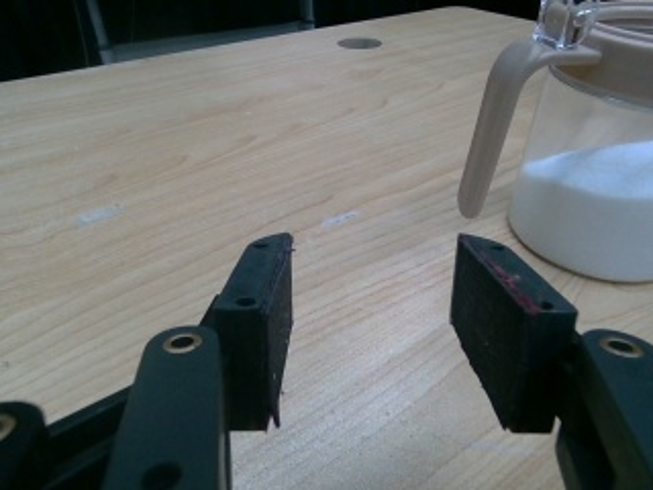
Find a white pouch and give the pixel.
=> Not in frame.
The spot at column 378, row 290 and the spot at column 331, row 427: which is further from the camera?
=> The spot at column 378, row 290.
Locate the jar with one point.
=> column 633, row 192
